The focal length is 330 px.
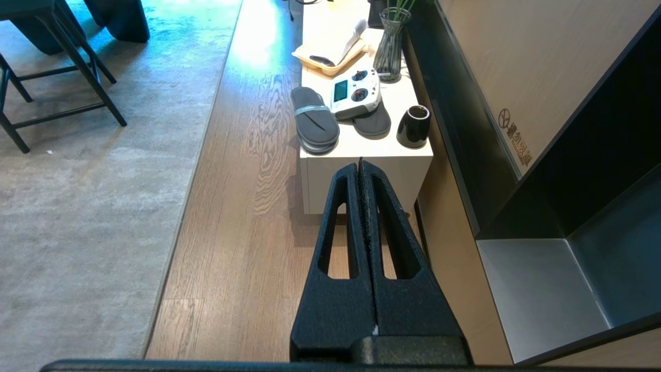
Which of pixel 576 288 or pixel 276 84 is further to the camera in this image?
pixel 276 84

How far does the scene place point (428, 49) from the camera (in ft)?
3.695

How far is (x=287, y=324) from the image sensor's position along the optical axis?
104.9cm

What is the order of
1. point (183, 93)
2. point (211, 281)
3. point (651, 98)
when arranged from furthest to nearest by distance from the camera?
point (183, 93) > point (211, 281) > point (651, 98)

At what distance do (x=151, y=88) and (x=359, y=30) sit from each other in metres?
1.171

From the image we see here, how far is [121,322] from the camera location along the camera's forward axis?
1.029 metres

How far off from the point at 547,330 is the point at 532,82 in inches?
20.26

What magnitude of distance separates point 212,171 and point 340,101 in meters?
0.693

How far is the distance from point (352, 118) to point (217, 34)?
4.979 feet

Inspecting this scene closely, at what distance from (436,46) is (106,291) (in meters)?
1.345

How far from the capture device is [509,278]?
0.766m

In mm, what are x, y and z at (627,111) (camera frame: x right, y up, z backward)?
(468, 116, -514)

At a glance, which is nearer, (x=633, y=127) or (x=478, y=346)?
(x=633, y=127)

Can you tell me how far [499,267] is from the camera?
78.1 centimetres

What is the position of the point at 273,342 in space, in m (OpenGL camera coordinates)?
(-0.172, -0.479, -1.008)

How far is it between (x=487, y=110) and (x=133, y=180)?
133.3 cm

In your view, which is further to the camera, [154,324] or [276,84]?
[276,84]

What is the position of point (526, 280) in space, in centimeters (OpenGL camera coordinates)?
(45.8, -22.1, -76.3)

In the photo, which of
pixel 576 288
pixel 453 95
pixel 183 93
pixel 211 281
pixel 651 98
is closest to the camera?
pixel 651 98

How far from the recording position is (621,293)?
0.712 meters

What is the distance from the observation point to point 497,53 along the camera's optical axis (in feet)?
2.364

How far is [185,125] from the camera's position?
1573mm

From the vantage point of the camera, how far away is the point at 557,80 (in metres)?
0.557
